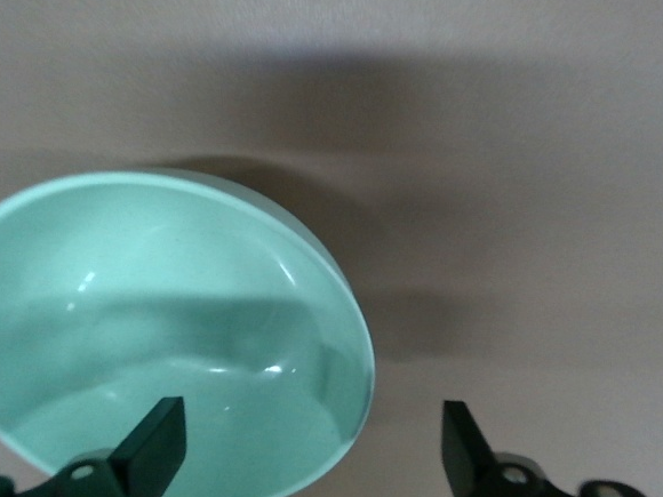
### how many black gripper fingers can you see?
there are two black fingers in view.

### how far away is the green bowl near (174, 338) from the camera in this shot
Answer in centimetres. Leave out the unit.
19.0

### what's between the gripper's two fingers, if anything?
the rim of a bowl, not gripped

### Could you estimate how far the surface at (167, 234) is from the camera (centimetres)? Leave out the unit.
17.1

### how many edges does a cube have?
twelve edges

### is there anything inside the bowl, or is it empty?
no objects in it, looks empty

